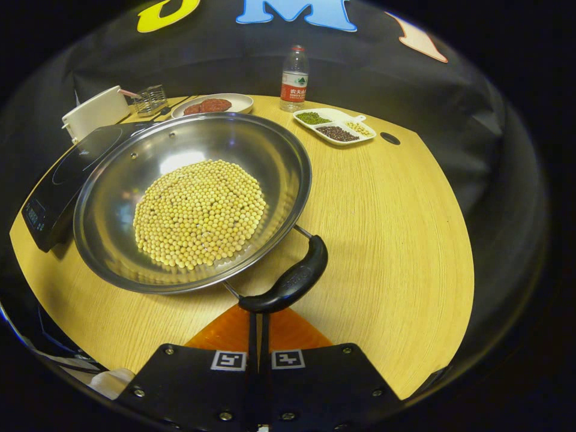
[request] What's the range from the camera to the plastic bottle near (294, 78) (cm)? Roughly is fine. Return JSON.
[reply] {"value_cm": 34}
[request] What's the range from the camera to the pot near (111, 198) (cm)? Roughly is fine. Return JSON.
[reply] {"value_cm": 18}
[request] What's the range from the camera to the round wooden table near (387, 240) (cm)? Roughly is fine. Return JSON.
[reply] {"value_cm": 23}
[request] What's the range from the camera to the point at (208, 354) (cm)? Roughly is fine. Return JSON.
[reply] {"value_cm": 6}
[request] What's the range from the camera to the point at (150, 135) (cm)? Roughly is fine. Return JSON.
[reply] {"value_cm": 22}
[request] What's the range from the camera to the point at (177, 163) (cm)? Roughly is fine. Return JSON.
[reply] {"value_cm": 25}
